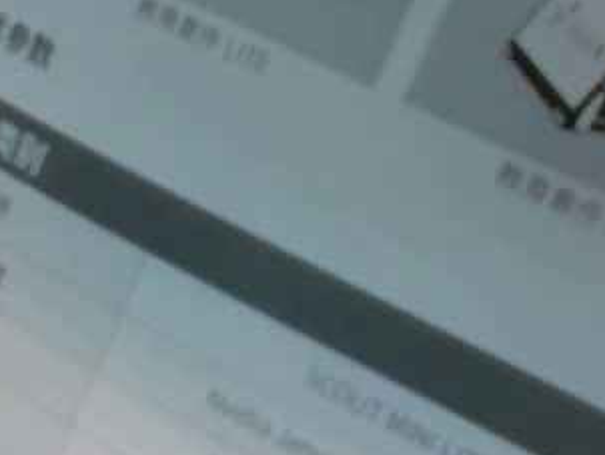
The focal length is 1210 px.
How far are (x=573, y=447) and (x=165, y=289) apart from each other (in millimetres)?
48

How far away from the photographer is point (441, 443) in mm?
128

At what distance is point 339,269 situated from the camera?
0.133 m

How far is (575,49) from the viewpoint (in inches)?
5.00

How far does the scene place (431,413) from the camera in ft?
0.422

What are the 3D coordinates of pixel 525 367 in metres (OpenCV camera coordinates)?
(0.023, 0.015, 0.126)

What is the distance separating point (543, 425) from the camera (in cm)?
12.5

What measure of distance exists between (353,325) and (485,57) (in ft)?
0.104

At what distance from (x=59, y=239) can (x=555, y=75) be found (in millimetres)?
60

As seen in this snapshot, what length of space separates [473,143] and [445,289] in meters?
0.016

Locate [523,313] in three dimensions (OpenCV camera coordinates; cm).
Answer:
(2.3, 0.9, 12.7)

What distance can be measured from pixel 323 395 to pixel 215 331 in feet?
0.048

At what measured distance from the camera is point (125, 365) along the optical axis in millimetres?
140

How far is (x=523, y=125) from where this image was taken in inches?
5.03

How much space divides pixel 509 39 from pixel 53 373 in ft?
0.214

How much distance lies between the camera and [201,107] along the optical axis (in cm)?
13.9

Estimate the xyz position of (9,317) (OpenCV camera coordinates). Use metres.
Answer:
(-0.036, 0.011, 0.146)

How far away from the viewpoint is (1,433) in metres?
0.146
